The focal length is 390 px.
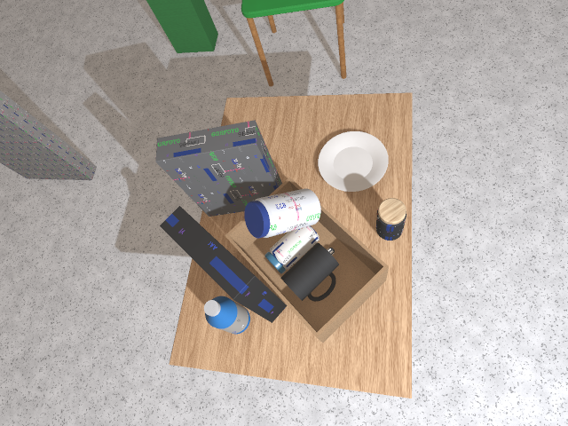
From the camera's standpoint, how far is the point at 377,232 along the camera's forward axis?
923 mm

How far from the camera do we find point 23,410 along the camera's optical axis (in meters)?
1.635

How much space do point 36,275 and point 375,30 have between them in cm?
211.3

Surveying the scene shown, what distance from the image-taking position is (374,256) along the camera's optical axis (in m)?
0.792

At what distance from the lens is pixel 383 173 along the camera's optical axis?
971 millimetres

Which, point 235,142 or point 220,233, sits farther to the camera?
point 220,233

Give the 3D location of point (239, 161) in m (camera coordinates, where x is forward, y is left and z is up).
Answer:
(0.802, 0.092, 0.105)

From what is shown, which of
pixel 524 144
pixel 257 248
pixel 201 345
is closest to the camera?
pixel 201 345

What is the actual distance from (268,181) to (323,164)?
0.651ft

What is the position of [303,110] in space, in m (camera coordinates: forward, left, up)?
(1.117, -0.055, 0.293)

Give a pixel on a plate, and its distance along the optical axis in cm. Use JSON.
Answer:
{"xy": [353, 161], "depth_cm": 101.7}

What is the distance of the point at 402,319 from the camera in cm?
84.9

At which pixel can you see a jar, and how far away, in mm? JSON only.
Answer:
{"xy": [291, 248], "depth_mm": 892}

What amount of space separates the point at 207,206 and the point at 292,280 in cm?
30.0

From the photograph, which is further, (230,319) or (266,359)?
(266,359)

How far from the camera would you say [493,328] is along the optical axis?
1.415m

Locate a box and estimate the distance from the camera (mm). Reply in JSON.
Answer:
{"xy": [222, 265], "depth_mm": 665}

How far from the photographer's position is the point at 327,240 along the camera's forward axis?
948 millimetres

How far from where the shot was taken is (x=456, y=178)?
1663 mm

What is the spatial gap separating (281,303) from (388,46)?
5.420 feet
